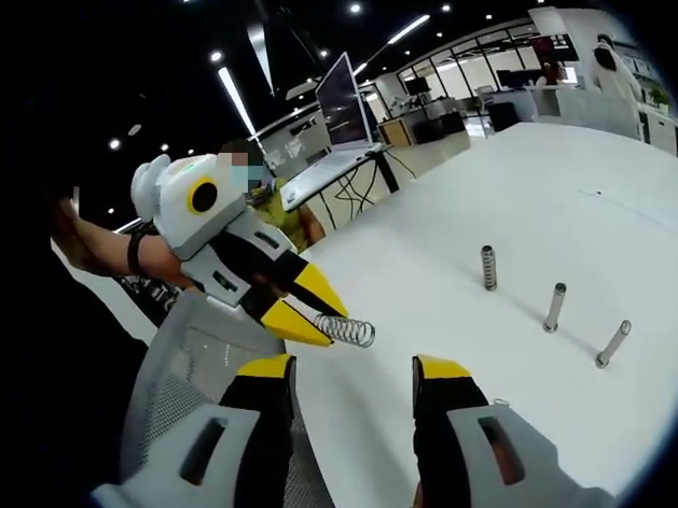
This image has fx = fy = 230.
What distance separates the surface at <363, 304> from the loose spring seen at <346, 329> in centimeters? No need to be exact. -> Approximately 18 cm
Along the optical axis, what's the offset from the surface at <363, 304> to the surface at <392, 253> in centimeters? No need to be exact. -> Approximately 6 cm
In terms of distance to the camera, which is greater: the loose spring seen at <346, 329> or the surface at <480, 259>? -> The surface at <480, 259>
what depth is the surface at <379, 315> at
Use centimeters. No need to be exact. -> Approximately 29 cm
Depth order question: does the surface at <236, 98> come after the surface at <233, 273> going away from the camera? True or false? -> True
